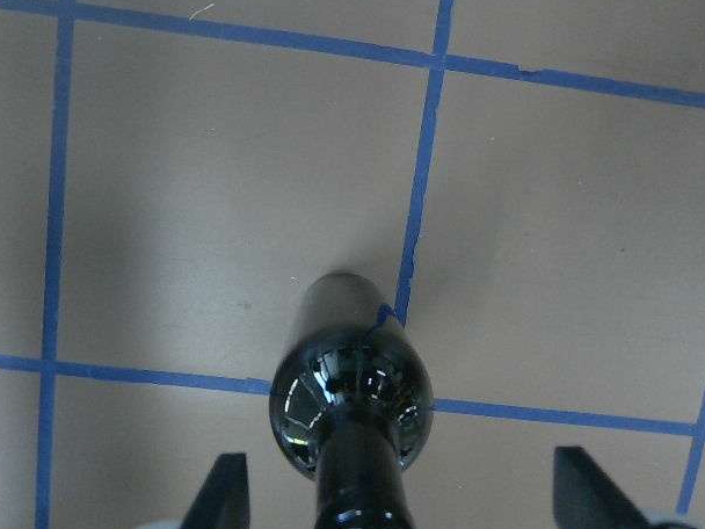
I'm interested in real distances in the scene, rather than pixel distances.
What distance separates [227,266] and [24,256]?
136 mm

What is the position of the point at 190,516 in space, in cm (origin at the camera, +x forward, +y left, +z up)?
(11.5, 3.5, -5.4)

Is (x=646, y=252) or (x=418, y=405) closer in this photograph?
(x=418, y=405)

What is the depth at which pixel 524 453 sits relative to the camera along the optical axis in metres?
0.40

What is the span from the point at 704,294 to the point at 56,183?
463 millimetres

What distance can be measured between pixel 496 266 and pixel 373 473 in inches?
9.76

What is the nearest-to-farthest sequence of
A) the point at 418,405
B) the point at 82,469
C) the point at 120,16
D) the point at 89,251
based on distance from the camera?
the point at 418,405
the point at 120,16
the point at 89,251
the point at 82,469

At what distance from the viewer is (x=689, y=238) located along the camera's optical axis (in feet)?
1.25

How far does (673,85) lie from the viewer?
0.36m

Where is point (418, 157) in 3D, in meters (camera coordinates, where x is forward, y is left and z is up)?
(0.364, -0.045, 0.073)

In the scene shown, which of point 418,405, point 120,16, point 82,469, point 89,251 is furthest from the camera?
point 82,469

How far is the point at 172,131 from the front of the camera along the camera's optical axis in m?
0.36

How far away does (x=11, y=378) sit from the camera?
1.244ft

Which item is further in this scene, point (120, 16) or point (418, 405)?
point (120, 16)

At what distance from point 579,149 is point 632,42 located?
7.8 centimetres

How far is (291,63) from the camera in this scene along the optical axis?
35.2 centimetres

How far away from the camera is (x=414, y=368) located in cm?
22.8

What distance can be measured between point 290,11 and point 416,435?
27.4cm

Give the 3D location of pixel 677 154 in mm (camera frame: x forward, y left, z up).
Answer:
(371, -228, 77)

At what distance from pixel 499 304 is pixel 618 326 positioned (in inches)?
3.60

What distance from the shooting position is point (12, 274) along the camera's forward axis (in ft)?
1.21

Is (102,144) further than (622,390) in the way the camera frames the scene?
No

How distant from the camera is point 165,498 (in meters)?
0.40
